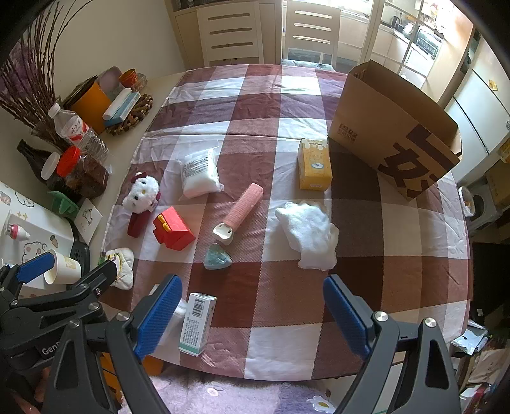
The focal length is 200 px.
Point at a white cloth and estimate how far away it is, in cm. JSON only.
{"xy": [310, 233], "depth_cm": 26.5}
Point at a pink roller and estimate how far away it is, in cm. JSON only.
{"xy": [223, 231], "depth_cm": 28.5}
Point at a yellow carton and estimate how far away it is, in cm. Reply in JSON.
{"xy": [316, 175], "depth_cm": 28.8}
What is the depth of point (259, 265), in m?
0.29
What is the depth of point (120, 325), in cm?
6.5
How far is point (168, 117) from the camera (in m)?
0.42
